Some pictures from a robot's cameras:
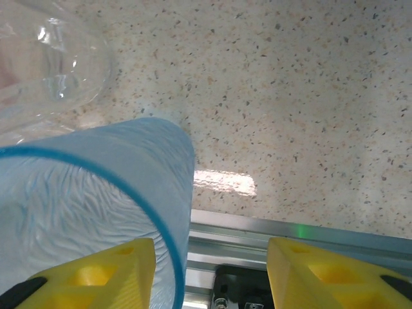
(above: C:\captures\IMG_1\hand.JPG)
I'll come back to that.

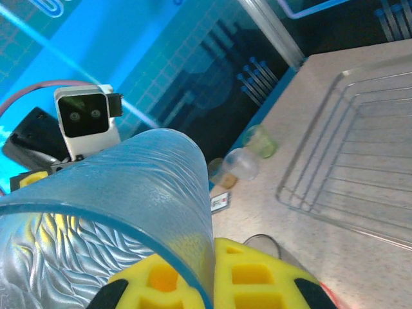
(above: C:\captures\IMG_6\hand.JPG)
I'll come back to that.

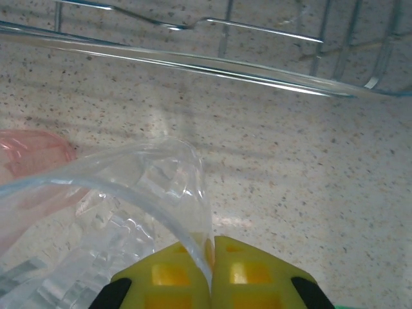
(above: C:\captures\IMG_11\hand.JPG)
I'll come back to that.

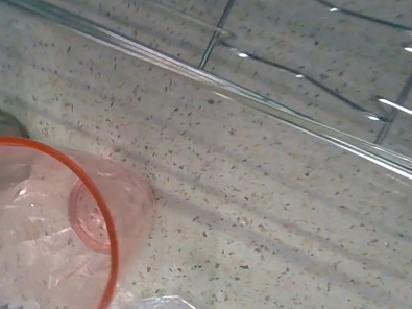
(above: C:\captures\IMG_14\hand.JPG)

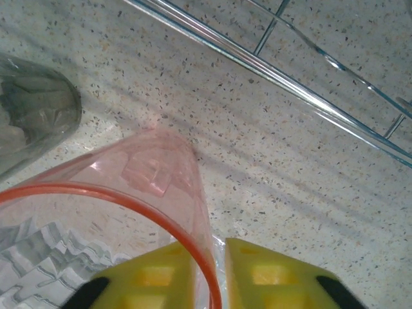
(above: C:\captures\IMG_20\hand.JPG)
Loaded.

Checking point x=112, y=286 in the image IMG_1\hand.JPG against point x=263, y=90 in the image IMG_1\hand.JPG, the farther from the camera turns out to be point x=263, y=90 in the image IMG_1\hand.JPG.
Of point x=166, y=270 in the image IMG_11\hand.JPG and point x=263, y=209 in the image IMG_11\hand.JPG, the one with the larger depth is point x=263, y=209 in the image IMG_11\hand.JPG.
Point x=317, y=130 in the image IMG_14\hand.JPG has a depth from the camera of 26.8cm.
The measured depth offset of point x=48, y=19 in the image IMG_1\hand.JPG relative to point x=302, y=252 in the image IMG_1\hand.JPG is 10.7cm.
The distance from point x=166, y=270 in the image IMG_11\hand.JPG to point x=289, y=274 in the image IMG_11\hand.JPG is 3.3cm.
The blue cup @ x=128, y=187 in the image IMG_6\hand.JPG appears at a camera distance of 7.8cm.
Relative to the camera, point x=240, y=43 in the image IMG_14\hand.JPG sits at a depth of 27.2cm.
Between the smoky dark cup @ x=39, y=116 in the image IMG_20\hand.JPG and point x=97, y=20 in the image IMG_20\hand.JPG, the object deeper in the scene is point x=97, y=20 in the image IMG_20\hand.JPG.
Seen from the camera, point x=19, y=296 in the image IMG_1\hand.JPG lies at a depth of 5.7cm.
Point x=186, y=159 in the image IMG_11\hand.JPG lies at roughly 20.6cm from the camera.
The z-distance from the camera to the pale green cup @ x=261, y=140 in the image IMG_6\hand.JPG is 68.2cm.
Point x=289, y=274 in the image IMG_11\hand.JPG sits 6.4cm from the camera.
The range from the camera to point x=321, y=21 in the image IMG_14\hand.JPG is 26.9cm.
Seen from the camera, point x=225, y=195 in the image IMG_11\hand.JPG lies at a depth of 21.4cm.
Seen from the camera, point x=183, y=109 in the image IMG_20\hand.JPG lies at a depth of 19.3cm.
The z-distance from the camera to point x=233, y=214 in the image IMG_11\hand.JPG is 21.7cm.
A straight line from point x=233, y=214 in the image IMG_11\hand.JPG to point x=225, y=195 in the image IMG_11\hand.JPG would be 1.9cm long.
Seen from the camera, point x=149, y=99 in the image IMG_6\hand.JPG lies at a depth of 75.0cm.
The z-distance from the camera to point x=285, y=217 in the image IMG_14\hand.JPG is 26.8cm.
